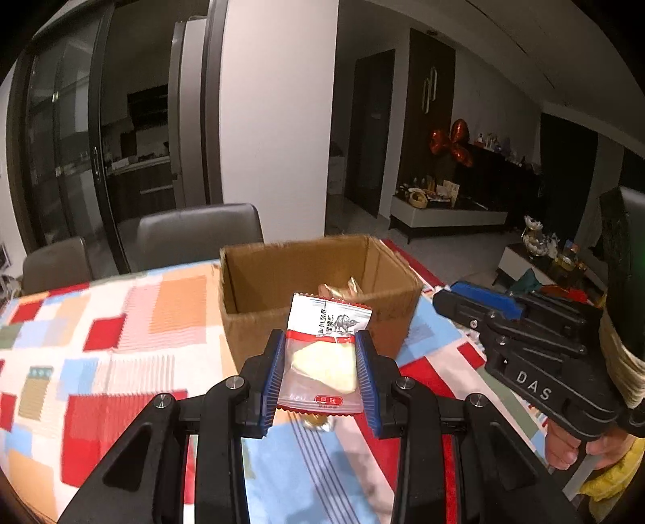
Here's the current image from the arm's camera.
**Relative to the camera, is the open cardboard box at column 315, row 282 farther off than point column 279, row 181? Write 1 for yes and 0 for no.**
0

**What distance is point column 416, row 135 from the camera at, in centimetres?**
209.7 centimetres

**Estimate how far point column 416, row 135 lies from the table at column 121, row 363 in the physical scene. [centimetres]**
271.7 centimetres

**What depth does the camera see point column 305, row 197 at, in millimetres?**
1368 millimetres

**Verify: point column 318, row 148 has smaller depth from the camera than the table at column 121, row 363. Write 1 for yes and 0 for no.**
0

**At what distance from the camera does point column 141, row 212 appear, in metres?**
2.557 metres

